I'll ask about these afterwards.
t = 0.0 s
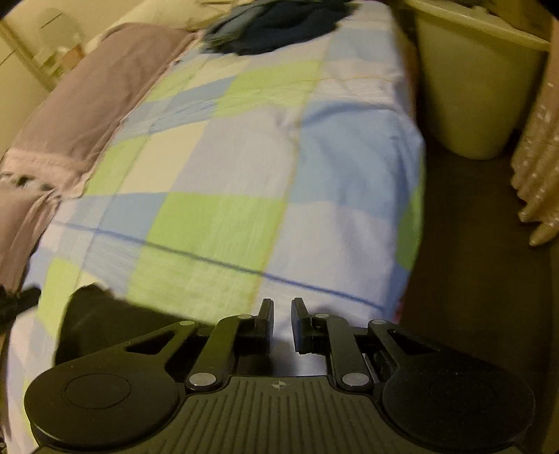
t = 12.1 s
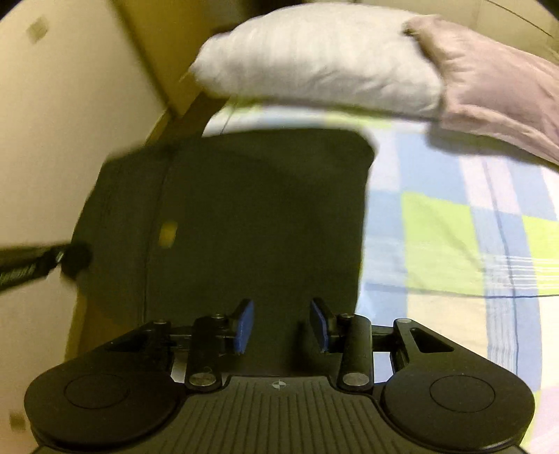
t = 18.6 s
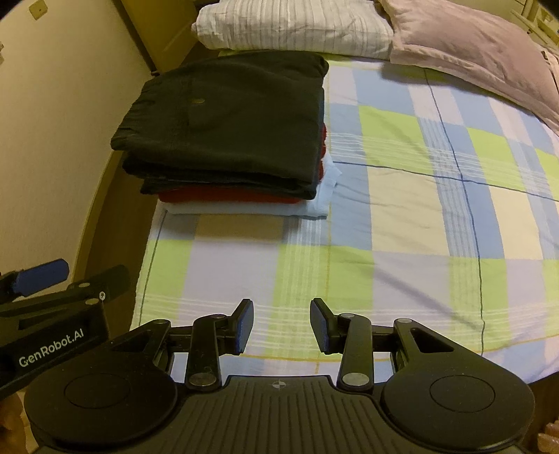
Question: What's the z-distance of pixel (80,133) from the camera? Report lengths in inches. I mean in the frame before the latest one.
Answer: 33.0 inches

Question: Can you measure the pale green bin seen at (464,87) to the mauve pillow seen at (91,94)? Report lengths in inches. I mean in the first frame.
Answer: 40.9 inches

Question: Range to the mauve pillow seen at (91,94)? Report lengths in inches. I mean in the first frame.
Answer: 20.2 inches

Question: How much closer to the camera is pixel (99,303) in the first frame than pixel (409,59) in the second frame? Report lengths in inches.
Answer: 5.1 inches

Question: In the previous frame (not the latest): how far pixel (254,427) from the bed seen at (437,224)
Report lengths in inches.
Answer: 12.9 inches

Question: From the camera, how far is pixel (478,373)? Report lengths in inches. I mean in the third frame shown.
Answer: 1.9 inches

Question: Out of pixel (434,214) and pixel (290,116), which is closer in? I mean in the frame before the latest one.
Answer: Pixel (434,214)

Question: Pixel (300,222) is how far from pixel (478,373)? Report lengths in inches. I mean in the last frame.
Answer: 13.9 inches

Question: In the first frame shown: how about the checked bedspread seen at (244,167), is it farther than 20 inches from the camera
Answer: No

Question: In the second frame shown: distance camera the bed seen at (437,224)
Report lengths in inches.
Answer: 11.4 inches

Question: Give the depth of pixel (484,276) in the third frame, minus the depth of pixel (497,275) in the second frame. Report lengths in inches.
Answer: 3.2 inches

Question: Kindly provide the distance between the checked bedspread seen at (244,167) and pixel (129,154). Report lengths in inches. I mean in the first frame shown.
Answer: 12.4 inches

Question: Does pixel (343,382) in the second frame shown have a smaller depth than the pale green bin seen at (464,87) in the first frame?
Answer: Yes

